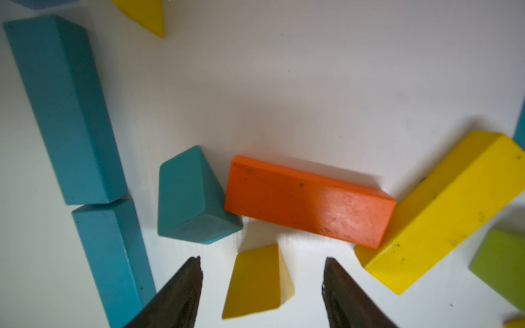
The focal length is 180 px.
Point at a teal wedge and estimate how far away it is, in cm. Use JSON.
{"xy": [190, 196], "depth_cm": 9.3}
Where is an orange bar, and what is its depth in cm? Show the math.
Pixel: (307, 201)
Edge pixels: (228, 182), (388, 222)
Apparent size = √((388 − 228)² + (222 − 182)²) = 165 px
Actual size ≈ 8.7 cm
Depth = focal length × actual size / apparent size = 180 × 8.7 / 165 = 9.5 cm
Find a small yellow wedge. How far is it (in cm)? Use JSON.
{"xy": [256, 284], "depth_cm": 9.4}
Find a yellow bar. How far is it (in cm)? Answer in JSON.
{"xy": [443, 210], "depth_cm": 9.3}
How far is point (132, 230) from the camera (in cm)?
11.8
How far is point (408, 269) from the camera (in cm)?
10.3
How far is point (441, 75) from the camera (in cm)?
8.9
